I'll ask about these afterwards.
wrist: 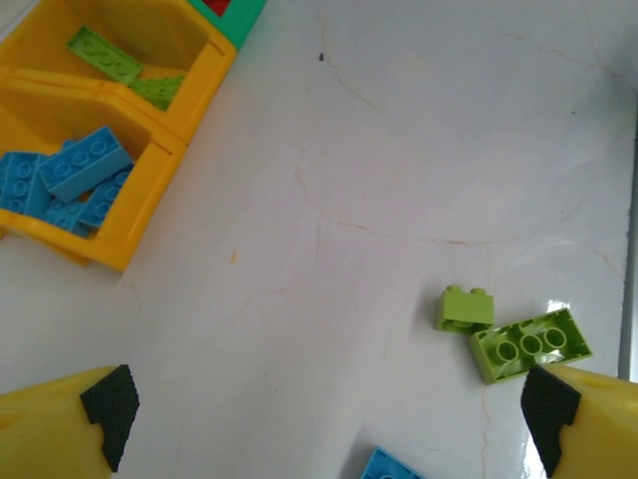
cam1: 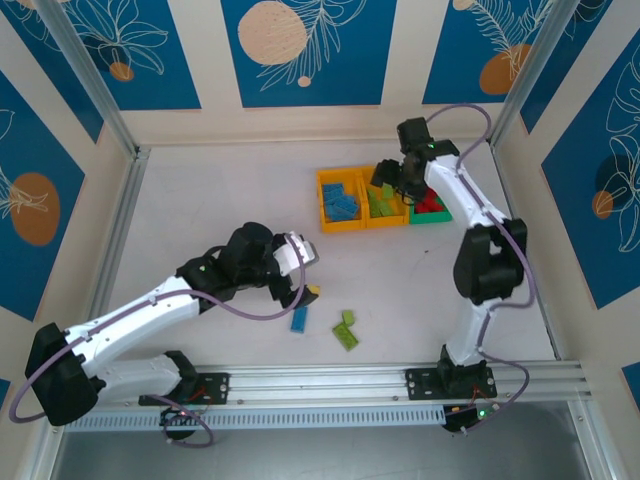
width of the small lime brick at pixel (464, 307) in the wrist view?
Around 3.4 centimeters, I'd say.
